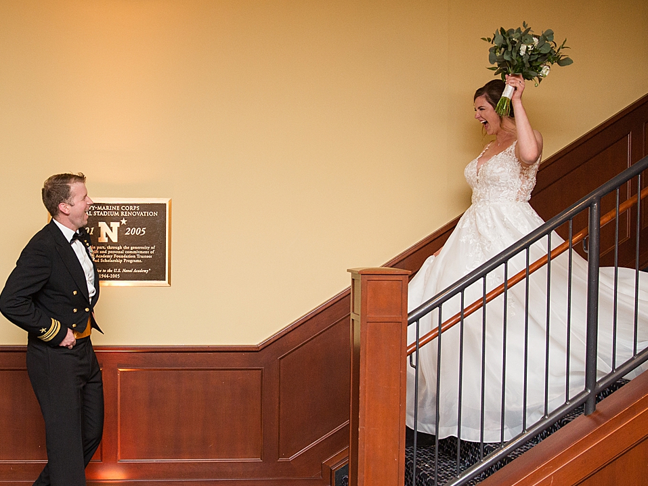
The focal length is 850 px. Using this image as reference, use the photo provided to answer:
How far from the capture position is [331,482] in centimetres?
495

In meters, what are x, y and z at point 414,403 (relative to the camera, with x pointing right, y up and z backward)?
(0.44, -0.79, -4.20)

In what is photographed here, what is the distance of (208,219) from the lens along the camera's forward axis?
499 cm

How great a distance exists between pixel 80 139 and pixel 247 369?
5.40ft

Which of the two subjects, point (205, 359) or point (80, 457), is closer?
point (80, 457)

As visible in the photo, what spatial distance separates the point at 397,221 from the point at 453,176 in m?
0.43

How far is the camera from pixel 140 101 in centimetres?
494

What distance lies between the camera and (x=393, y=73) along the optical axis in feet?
16.8

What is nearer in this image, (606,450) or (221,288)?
(606,450)

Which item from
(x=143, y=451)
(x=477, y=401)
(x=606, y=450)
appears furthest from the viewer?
(x=143, y=451)

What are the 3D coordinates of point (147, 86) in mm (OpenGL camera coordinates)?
(-1019, 902, -4941)

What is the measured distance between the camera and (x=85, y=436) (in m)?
4.20

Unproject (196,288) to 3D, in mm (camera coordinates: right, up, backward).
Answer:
(-748, -265, -4985)

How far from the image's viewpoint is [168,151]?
16.2 feet

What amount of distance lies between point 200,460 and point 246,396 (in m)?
0.46

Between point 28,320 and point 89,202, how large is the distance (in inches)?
26.6

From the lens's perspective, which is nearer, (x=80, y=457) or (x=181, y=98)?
(x=80, y=457)

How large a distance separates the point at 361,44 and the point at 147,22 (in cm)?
125

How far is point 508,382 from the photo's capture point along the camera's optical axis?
415 centimetres

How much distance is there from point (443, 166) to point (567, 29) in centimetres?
112

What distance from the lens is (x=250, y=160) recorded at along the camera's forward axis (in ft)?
16.5

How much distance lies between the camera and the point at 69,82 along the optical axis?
16.1 ft

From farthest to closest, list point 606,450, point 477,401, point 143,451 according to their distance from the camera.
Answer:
point 143,451 → point 477,401 → point 606,450
